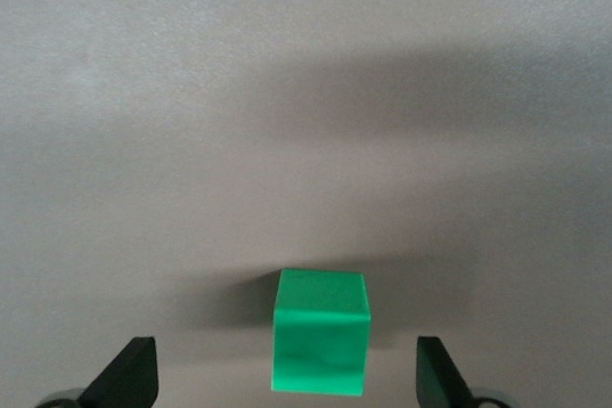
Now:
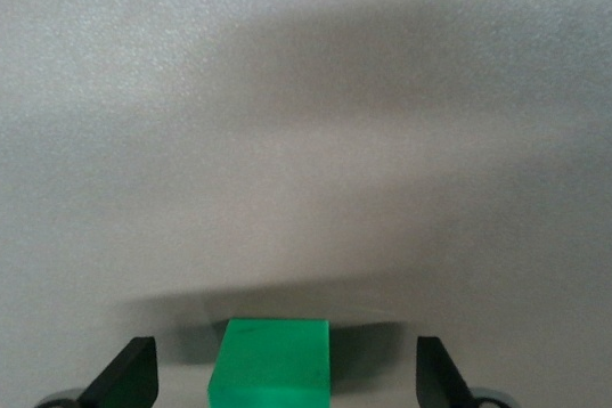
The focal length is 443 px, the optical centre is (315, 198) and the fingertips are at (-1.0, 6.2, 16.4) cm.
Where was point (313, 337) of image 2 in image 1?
[353, 284]
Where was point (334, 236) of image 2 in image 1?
[366, 223]
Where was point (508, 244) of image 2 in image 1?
[525, 235]
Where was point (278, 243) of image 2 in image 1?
[313, 228]
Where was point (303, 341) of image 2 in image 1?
[344, 286]
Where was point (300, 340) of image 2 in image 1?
[341, 285]
